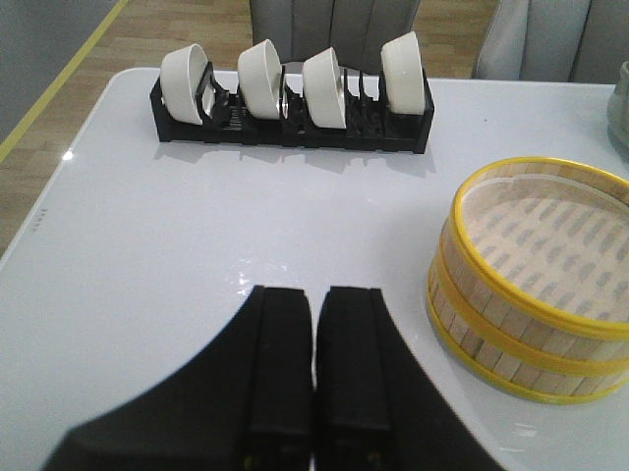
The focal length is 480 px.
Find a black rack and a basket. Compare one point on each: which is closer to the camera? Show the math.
Black rack: at (376, 128), depth ≈ 72.8 cm
Basket: at (527, 296), depth ≈ 38.3 cm
Compare the depths: 38.3 < 72.8
Closer to the camera: basket
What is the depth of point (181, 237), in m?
0.589
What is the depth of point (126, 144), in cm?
71.4
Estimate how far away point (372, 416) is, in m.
0.075
